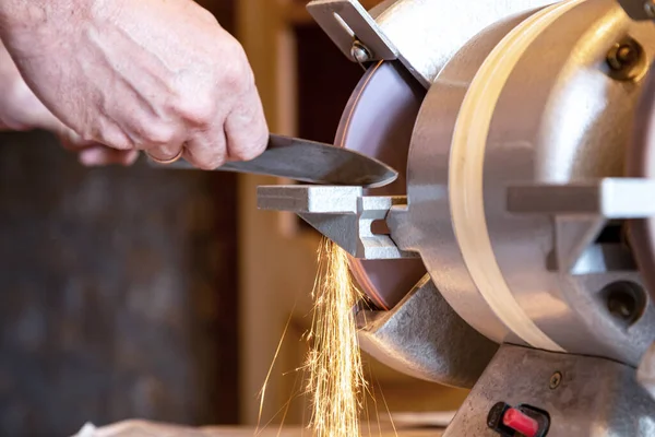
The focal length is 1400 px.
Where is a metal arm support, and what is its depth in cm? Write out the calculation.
Pixel: (338, 216)
Edge pixels: (259, 187), (417, 255)
Apparent size = √((417 − 259)² + (255 − 187)²) = 172 px
True size ≈ 9.6 cm
Distance = focal length × true size / apparent size = 1400 × 9.6 / 172 = 78.1 cm
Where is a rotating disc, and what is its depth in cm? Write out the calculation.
Pixel: (388, 144)
Edge pixels: (383, 61), (385, 308)
Apparent size = √((385 − 383)² + (308 − 61)²) = 247 px
True size ≈ 14.4 cm
Distance = focal length × true size / apparent size = 1400 × 14.4 / 247 = 81.6 cm
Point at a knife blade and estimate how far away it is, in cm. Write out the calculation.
Pixel: (308, 163)
Edge pixels: (149, 161), (397, 174)
Apparent size = √((397 − 149)² + (174 − 161)²) = 248 px
True size ≈ 15.1 cm
Distance = focal length × true size / apparent size = 1400 × 15.1 / 248 = 85.2 cm
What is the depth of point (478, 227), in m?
0.725
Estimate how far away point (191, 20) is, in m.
0.833
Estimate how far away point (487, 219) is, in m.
0.717
